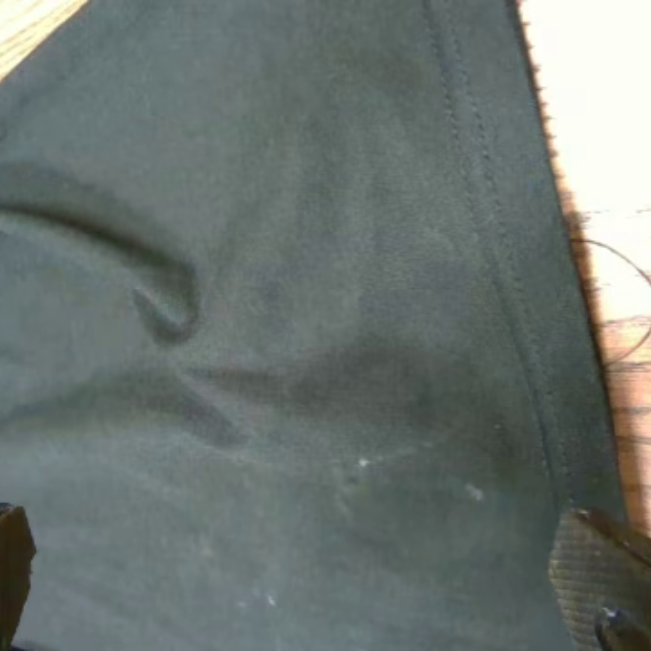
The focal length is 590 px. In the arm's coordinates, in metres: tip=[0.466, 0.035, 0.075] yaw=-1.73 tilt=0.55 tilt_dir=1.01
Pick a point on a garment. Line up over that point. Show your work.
Garment: at (190, 324)
Where the gripper would land: (435, 391)
Error right in the image ≈ -0.088 m
Error up in the image ≈ 0.009 m
Image right, in the arm's axes = (cos(yaw), sin(yaw)) = (cos(-1.73), sin(-1.73)) = (-0.159, -0.987)
Image up, in the arm's axes = (-sin(yaw), cos(yaw)) = (0.987, -0.159)
Move = error right × image right + error up × image up = -0.088 × (-0.159, -0.987) + 0.009 × (0.987, -0.159) = (0.023, 0.085) m
Goal = tip + move = (0.466, 0.035) + (0.023, 0.085) = (0.489, 0.120) m
Distance to move = √(0.023² + 0.085²) = 0.088 m
Lined up before moving (within 0.02 m)? 0.088 ≥ 0.02, so no
